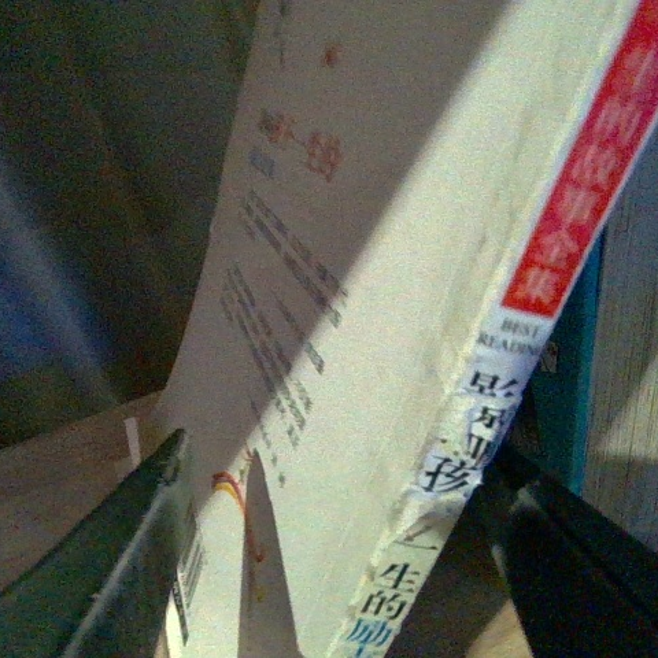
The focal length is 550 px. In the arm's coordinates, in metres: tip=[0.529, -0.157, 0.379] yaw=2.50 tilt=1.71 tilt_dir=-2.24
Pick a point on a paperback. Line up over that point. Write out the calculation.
Paperback: at (392, 274)
Where the gripper would land: (329, 452)
Offset right in the picture: about 0.015 m
Offset up in the picture: about -0.004 m
Picture right, in the arm's axes = (cos(yaw), sin(yaw)) = (cos(2.50), sin(2.50)) = (-0.801, 0.598)
Picture up, in the arm's axes = (-sin(yaw), cos(yaw)) = (-0.598, -0.801)
Move = offset right * picture right + offset up * picture up = 0.015 * (-0.801, 0.598) + (-0.004) * (-0.598, -0.801) = (-0.010, 0.012) m
New position = tip + move = (0.529, -0.157) + (-0.010, 0.012) = (0.519, -0.145) m
Length of the move = sqrt((-0.010)^2 + 0.012^2) = 0.016 m
Already lined up (within 0.02 m)? 0.016 < 0.02, so yes
